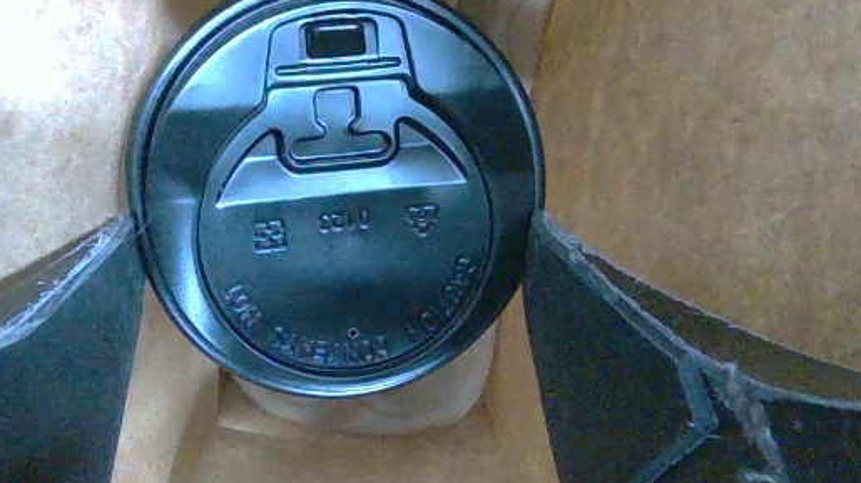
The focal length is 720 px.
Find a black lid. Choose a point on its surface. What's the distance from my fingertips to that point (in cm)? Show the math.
Where the fingertips would meet: at (334, 237), depth ≈ 15.0 cm
Black lid: at (338, 149), depth ≈ 12.8 cm
Forward = object depth − fingertip depth = 12.8 − 15.0 = -2.2 cm
Right of the fingertips ≈ 0.1 cm
Down from the fingertips ≈ -1.8 cm
Total distance = √(forward² + right² + down²) = √((-2.2)² + 0.1² + (-1.8)²) = 2.8 cm
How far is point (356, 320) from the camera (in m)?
0.13
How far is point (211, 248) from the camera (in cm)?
12.9
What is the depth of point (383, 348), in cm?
13.2
